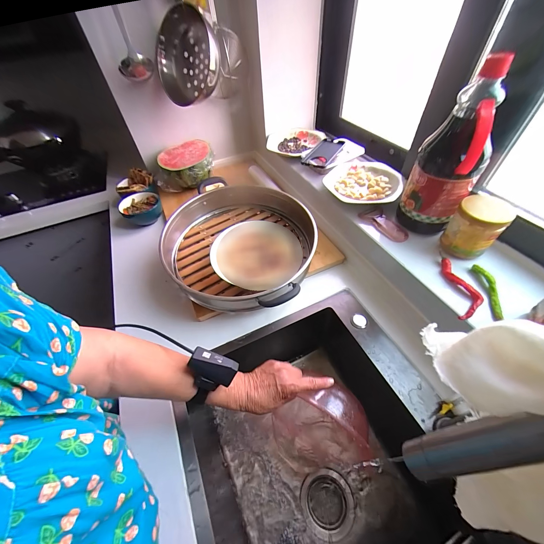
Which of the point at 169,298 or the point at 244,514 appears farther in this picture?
the point at 169,298

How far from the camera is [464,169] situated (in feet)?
1.342

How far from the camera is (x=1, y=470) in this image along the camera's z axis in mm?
143

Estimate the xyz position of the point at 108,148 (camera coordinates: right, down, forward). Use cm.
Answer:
(-60.8, -46.2, 90.3)

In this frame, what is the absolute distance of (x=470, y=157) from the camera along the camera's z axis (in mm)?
395

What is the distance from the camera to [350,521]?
473 millimetres

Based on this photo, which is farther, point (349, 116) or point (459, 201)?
point (349, 116)

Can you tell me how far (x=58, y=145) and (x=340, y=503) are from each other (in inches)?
55.49

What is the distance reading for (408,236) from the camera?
1.748 feet

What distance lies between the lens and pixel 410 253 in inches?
19.79

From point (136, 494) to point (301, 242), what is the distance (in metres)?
0.569

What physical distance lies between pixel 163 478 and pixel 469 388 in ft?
1.505

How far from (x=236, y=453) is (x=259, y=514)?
0.360 feet

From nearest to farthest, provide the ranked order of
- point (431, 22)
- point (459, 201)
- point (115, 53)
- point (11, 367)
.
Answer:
point (11, 367) < point (459, 201) < point (115, 53) < point (431, 22)

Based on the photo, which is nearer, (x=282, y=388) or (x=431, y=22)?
(x=282, y=388)

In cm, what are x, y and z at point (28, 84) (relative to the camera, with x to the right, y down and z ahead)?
(-80.7, -62.0, 80.1)

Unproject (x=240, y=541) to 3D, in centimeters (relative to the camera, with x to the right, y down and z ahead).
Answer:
(-5.9, 50.3, 45.3)

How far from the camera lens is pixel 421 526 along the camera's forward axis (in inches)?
17.86

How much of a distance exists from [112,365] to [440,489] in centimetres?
63.0

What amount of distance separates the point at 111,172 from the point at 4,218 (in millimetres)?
400

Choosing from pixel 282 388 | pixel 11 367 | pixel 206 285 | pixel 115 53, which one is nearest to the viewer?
pixel 11 367

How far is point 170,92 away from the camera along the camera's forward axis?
2.415 ft

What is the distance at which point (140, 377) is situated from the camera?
1.070 feet
